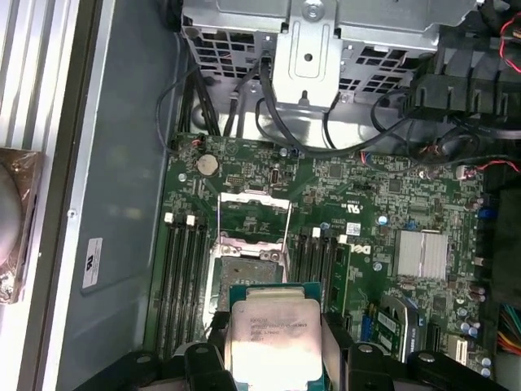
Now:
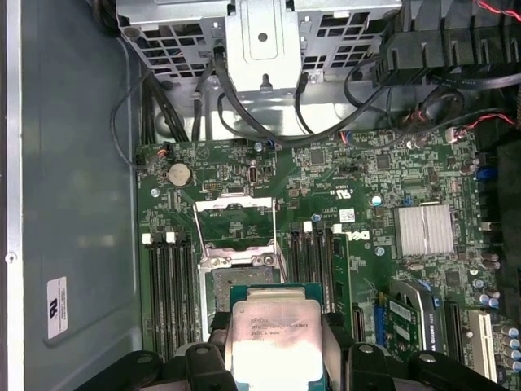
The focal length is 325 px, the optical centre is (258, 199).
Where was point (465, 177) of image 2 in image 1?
[467, 213]
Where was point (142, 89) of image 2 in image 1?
[185, 80]
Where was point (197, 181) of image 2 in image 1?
[222, 173]
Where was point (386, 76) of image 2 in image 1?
[411, 111]
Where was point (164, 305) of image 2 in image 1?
[173, 280]
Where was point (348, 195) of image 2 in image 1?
[358, 211]
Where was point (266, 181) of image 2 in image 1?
[285, 184]
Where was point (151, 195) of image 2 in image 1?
[178, 179]
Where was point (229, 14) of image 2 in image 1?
[282, 31]
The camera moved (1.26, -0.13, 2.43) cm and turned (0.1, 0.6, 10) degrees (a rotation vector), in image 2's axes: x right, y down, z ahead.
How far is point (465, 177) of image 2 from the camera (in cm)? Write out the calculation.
Match in image 1: (467, 213)
Lens distortion: small
With the camera's turn undone = (467, 213) rotated by (-0.1, -0.6, -10) degrees = (462, 178)
Parallax in x = 462 − 465 = -3 px, too small to triangulate
Estimated depth ≈ 28.3 cm
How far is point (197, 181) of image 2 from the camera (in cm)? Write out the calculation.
Match in image 1: (222, 173)
Lens distortion: small
With the camera's turn undone = (222, 173) rotated by (-0.1, -0.6, -10) degrees = (215, 180)
Parallax in x = 215 − 197 = 18 px
Pixels from centre = 215 − 258 = -43 px
Depth = (focal length × move right − pixels from centre × move ahead) ÷ parallax = (325 × 1.26 − (-43) × 2.43) ÷ 18 = (409.5 − (-104.49)) ÷ 18 = 513.99 ÷ 18 = 28.6 cm
